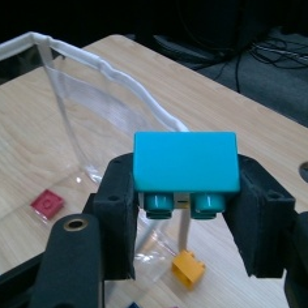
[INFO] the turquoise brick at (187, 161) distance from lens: 9.1 cm
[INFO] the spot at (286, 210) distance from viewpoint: 7.2 cm
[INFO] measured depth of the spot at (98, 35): 168.8 cm
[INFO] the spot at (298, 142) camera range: 45.4 cm
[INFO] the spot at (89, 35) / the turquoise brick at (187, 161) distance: 173.5 cm
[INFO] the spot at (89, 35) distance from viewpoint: 163.8 cm
